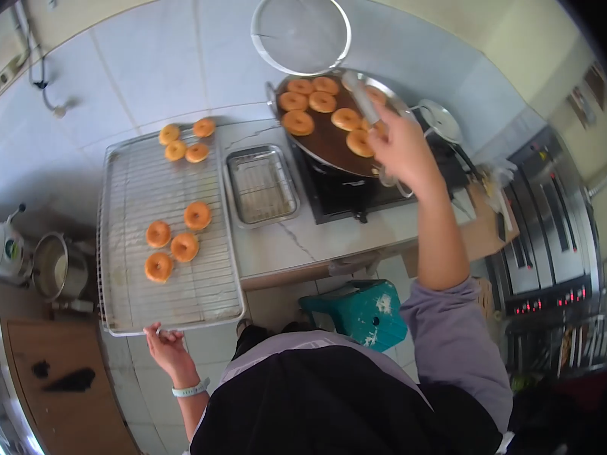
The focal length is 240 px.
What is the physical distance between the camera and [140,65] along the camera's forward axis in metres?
0.381

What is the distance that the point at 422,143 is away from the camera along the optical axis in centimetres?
24.7

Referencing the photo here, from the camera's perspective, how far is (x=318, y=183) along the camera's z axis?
0.628m

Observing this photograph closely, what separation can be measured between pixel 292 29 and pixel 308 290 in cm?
121.9

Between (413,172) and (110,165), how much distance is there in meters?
0.855

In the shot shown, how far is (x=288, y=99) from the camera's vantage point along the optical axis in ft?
1.661

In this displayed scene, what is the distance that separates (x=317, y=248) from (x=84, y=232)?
0.969m

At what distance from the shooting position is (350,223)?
66.8cm

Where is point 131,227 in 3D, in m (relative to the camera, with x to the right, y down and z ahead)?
(-0.477, -0.002, 0.529)

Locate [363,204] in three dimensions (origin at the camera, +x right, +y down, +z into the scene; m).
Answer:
(0.175, -0.069, 0.672)

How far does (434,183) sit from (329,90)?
0.442 m

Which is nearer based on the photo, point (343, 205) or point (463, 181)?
point (343, 205)

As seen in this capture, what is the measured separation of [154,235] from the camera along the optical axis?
1.671 feet

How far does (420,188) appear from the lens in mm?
251

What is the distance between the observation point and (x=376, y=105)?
295 mm

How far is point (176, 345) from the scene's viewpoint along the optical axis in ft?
1.227

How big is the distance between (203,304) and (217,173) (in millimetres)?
356

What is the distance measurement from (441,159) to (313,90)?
58.1cm

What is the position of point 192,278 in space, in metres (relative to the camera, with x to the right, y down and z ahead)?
(-0.273, 0.127, 0.525)

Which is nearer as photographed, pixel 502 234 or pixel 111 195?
pixel 111 195
